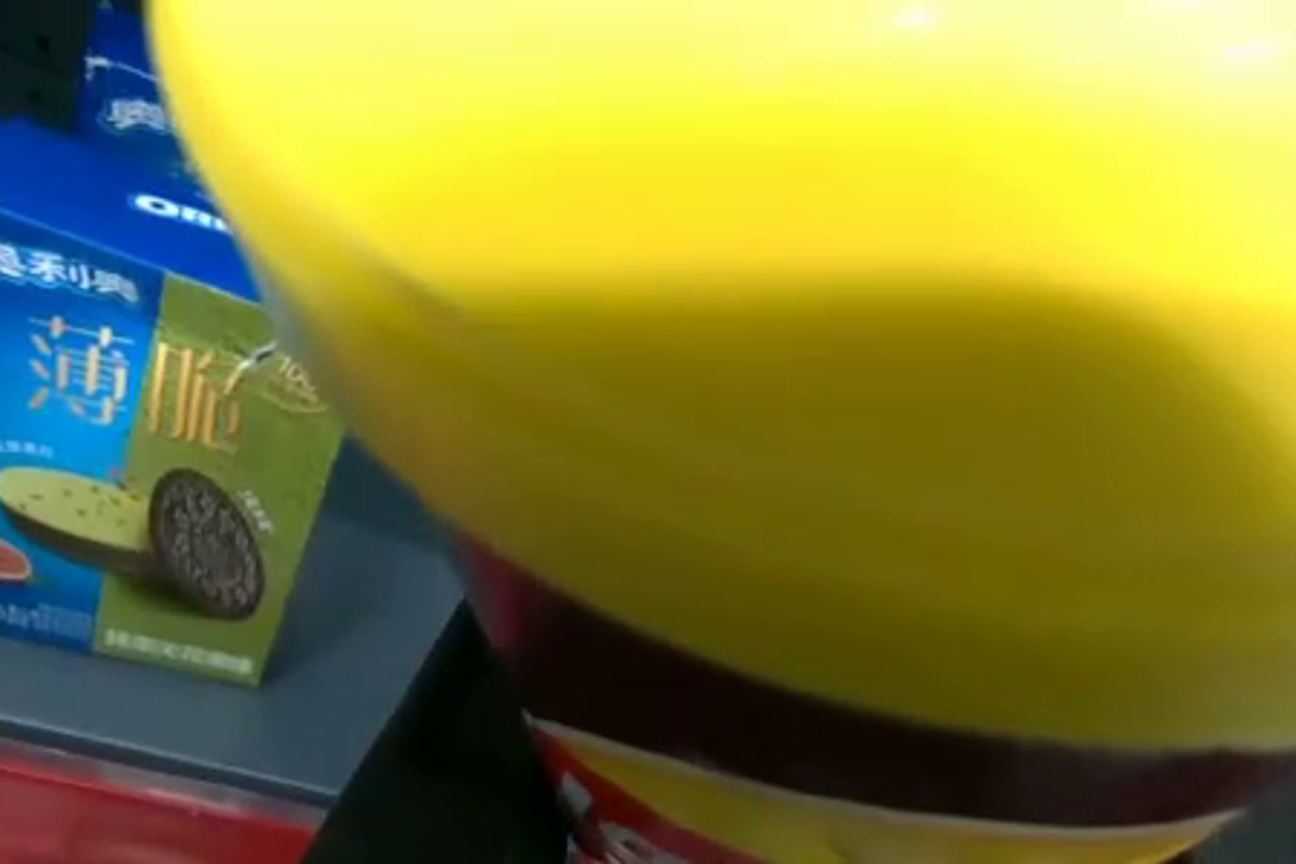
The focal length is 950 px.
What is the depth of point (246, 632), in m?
0.26
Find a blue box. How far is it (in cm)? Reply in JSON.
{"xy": [110, 407], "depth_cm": 21.7}
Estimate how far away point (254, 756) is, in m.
0.26
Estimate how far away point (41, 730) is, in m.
0.24
